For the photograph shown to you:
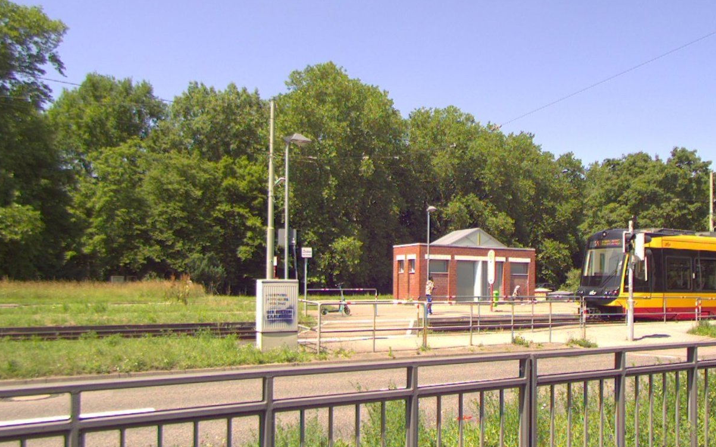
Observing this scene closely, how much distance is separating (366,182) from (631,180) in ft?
89.5

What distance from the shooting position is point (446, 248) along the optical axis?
33.3 meters

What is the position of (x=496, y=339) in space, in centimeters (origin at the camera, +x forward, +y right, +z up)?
(1391, 339, -271)

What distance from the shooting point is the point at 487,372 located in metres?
9.57

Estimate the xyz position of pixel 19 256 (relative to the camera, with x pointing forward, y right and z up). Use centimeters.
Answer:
(4121, -2241, -222)

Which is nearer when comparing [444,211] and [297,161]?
[297,161]

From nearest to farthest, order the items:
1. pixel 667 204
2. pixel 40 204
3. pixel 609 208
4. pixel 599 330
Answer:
1. pixel 599 330
2. pixel 40 204
3. pixel 667 204
4. pixel 609 208

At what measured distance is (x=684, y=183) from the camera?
57.7m

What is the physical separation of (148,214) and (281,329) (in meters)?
39.8

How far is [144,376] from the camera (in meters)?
9.87

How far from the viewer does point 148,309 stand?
19.5 meters

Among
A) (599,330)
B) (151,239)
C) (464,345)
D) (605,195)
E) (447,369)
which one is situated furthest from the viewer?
(605,195)

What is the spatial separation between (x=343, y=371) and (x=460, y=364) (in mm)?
2418

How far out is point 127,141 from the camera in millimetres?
60724

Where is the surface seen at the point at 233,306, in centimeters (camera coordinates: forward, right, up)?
(2442, -506, -329)

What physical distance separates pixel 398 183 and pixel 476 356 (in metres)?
53.9

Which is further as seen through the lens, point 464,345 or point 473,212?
point 473,212

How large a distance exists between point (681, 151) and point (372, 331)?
55648 millimetres

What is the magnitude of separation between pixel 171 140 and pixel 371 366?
53940 millimetres

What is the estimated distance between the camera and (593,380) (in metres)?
8.52

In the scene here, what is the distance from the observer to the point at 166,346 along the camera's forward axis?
1076 centimetres

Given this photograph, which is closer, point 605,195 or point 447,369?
point 447,369

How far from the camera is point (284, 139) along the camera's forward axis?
13504 millimetres
